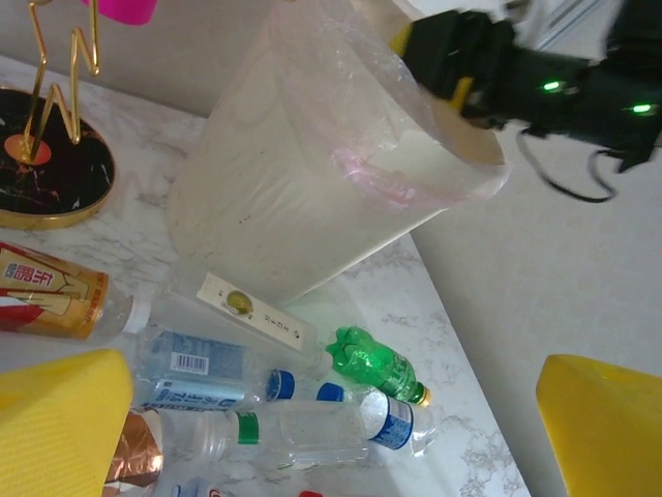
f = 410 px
Pixel <572, 450> lies at a distance from the desk at <450, 337> of about 69.3 centimeters.
The scene depth at pixel <95, 380> is 8.4 centimeters.
The image puts the desk at <450, 337> at a depth of 74.3 centimeters.
The distance between the lens and pixel <304, 120> is 29.7 centimeters.
